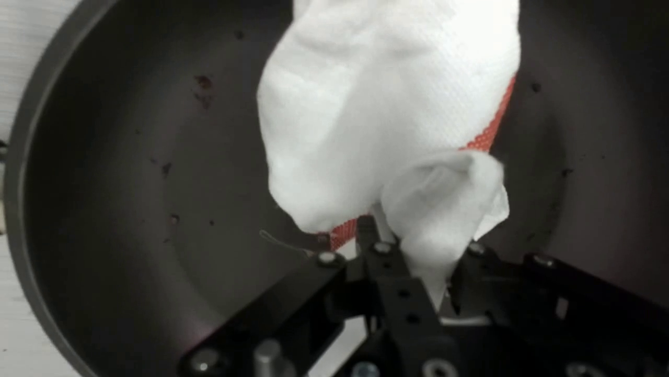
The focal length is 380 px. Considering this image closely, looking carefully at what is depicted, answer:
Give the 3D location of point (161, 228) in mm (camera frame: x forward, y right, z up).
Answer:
(214, -97, -22)

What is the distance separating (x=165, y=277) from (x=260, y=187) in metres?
0.081

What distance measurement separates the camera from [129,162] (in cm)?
18.8

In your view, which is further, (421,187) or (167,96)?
(167,96)

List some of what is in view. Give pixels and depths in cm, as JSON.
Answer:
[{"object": "towel", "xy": [387, 99], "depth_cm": 14.4}]

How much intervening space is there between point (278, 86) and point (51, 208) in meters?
0.113

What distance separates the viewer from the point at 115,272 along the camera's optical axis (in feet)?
0.662

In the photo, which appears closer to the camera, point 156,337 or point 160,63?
point 160,63

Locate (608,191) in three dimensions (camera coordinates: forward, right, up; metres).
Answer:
(0.204, 0.145, -0.001)

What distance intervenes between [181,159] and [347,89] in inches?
3.94

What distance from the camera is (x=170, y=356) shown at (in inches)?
9.09

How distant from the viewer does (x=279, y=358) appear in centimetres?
8.4

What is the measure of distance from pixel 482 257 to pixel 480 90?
58mm

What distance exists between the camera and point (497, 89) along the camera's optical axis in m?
0.138

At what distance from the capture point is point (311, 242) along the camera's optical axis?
22.5cm

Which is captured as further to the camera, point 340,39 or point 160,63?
point 160,63

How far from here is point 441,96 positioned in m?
0.136

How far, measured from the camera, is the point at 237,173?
0.204 m
